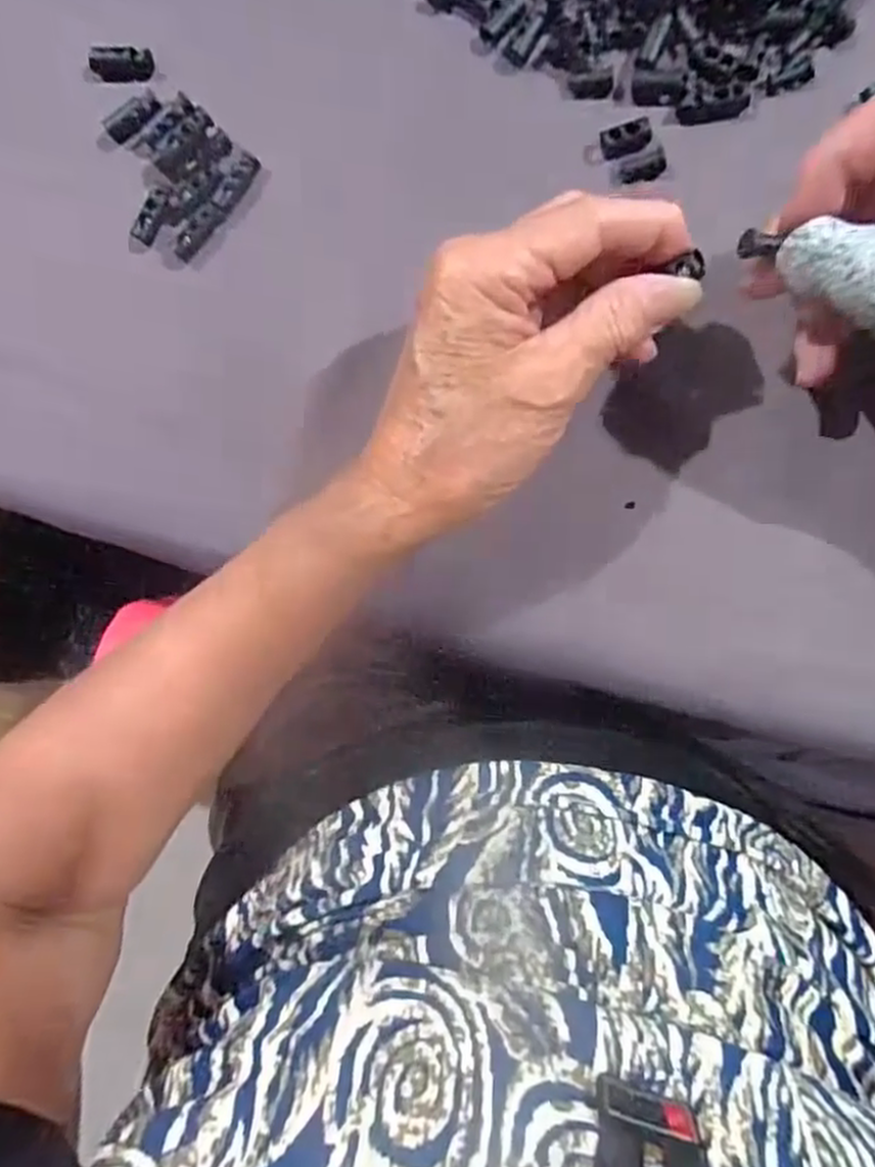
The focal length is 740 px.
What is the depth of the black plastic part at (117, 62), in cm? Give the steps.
Endpoints: (88, 64), (155, 64)
Real size: about 2.8 cm
Size in pixels = 155 - 88 = 67 px
Depth = focal length * real size / size in pixels = 740 * 2.8 / 67 = 30.9 cm
